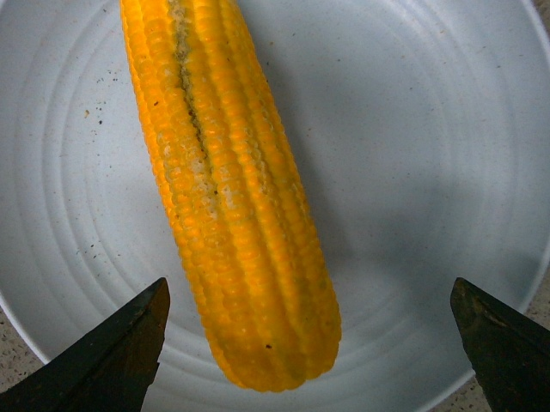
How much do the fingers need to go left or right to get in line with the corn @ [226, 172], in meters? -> 0.022 meters to the left
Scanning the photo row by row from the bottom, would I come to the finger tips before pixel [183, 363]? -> no
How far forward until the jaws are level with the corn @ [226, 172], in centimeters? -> 1.6 centimeters
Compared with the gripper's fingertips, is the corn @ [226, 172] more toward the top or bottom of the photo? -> top
